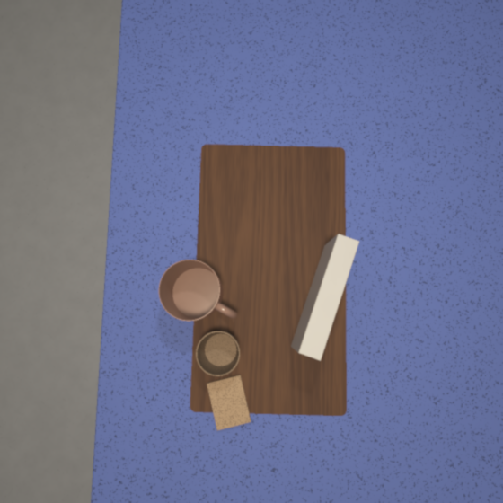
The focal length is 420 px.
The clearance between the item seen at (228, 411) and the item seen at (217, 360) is 0.015 m.
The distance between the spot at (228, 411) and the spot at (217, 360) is 0.073 m.
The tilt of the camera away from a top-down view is 8°.
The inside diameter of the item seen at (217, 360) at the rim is 0.057 m.
